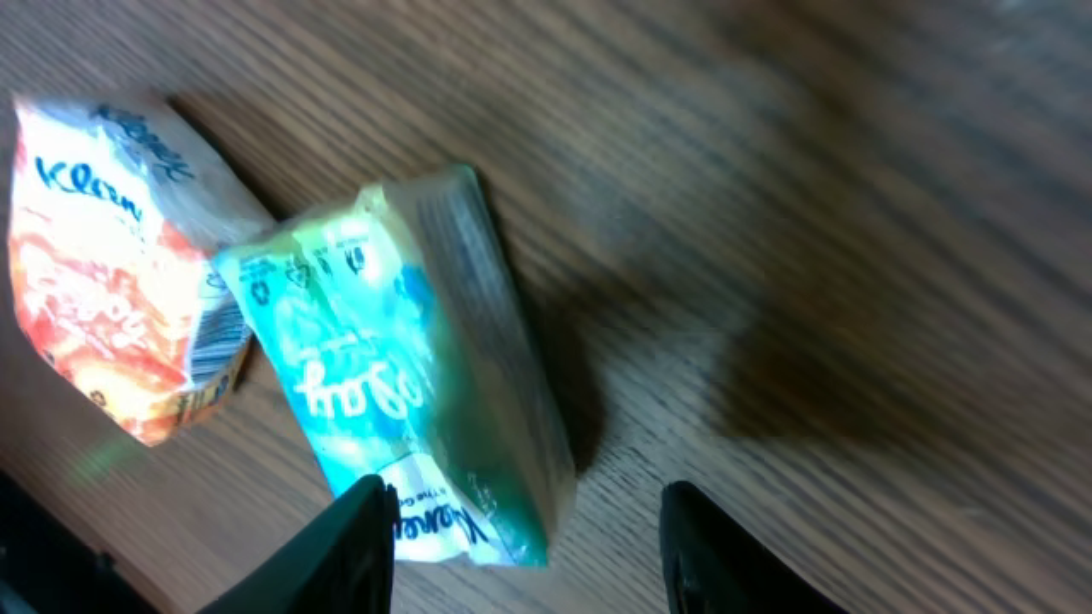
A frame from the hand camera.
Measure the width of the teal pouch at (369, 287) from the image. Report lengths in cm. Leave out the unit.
4.9
